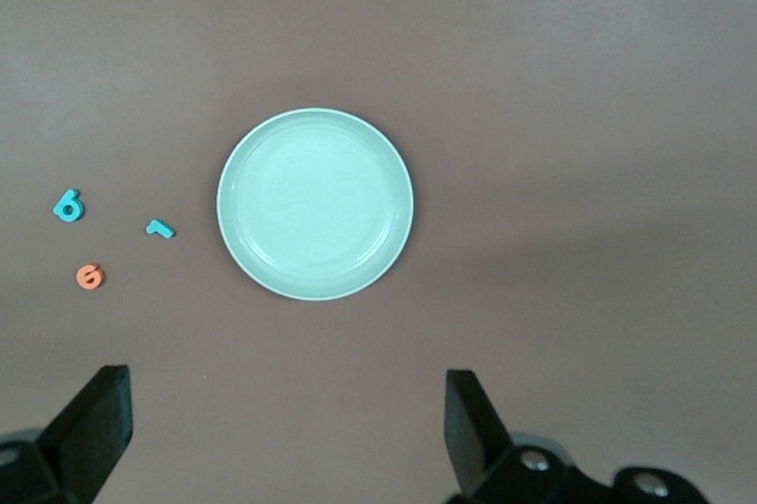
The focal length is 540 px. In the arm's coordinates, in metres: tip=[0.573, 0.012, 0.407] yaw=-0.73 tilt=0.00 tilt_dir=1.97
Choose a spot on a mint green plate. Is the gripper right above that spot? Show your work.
Mint green plate: pixel (314, 204)
Where the gripper would land: (316, 197)
Offset right in the picture ~ -0.002 m
Offset up in the picture ~ -0.007 m
Picture right, in the arm's axes = (cos(yaw), sin(yaw)) = (cos(-0.73), sin(-0.73)) = (0.745, -0.667)
Picture up, in the arm's axes = (-sin(yaw), cos(yaw)) = (0.667, 0.745)
Move = offset right * picture right + offset up * picture up = -0.002 * (0.745, -0.667) + (-0.007) * (0.667, 0.745) = (-0.006, -0.004) m
Goal = tip + move = (0.573, 0.012) + (-0.006, -0.004) = (0.567, 0.008) m
Length of the move = sqrt((-0.006)**2 + (-0.004)**2) = 0.007 m
Lined up (within 0.02 m)? 0.007 < 0.02, so yes
